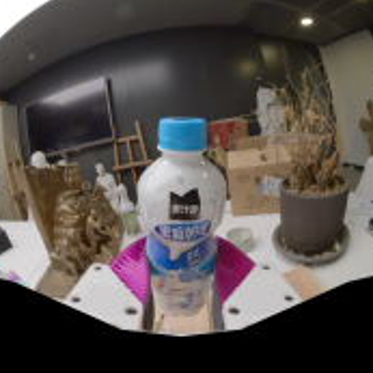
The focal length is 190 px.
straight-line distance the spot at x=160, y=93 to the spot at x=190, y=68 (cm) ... 55
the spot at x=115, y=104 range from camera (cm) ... 217
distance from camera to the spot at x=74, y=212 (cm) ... 56
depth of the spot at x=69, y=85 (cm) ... 201
